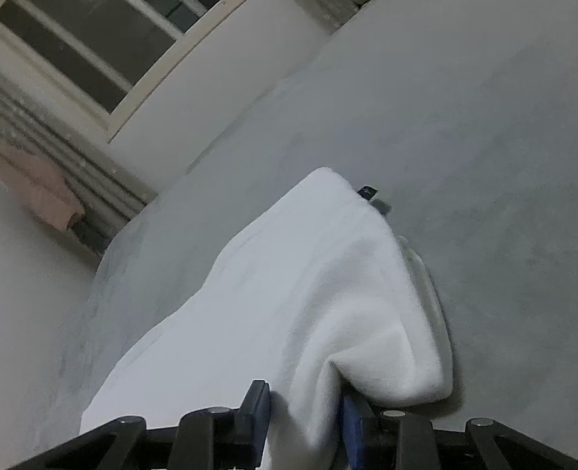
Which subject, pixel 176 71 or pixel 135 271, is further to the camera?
pixel 176 71

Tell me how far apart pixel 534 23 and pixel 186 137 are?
228.9 centimetres

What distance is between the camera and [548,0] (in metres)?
0.29

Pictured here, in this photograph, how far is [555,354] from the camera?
10.4 cm

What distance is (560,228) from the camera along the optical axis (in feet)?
0.44

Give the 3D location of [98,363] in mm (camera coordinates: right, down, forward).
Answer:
(-291, 184, 548)

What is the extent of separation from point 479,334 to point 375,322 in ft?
0.13

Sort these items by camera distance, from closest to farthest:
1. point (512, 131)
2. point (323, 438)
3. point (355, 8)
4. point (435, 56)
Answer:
point (323, 438) < point (512, 131) < point (435, 56) < point (355, 8)

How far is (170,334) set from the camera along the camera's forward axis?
0.32m

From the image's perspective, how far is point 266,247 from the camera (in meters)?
0.27

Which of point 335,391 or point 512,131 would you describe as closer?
point 335,391

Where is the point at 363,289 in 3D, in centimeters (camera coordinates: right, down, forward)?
(2.7, 1.9, 14.4)

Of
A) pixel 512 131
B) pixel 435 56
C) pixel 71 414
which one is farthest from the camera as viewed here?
pixel 71 414

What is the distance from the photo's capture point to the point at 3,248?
1843 millimetres

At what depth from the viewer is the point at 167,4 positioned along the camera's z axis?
2204 millimetres

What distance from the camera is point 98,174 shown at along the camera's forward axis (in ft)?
7.28

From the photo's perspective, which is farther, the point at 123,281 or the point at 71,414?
the point at 123,281

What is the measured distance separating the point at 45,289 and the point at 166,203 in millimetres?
1301

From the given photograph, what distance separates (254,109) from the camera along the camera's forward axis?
1.13m

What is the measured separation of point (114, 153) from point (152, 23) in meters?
0.87

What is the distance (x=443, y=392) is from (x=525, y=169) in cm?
12.3

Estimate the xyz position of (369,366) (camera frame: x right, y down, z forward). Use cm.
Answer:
(2.6, 4.1, 12.3)

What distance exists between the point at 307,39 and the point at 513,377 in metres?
2.48
